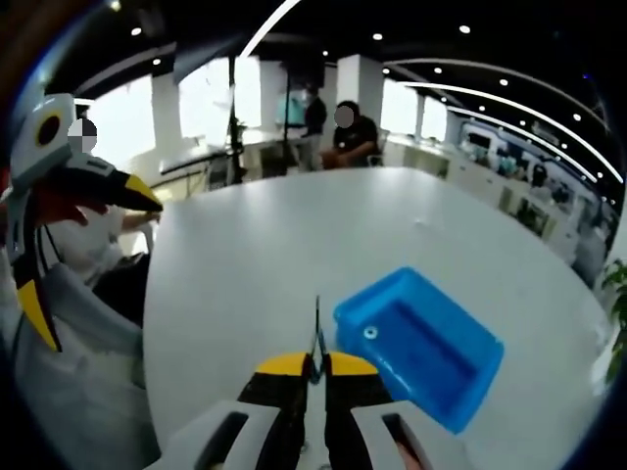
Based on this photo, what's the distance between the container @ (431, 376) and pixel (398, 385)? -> 7.1 cm
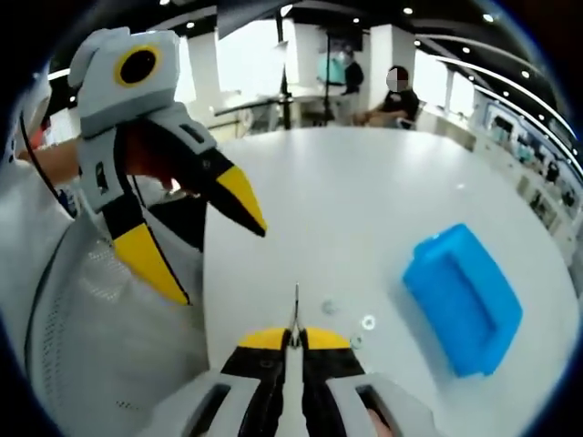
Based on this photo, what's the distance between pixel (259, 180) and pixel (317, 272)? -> 22.9 cm
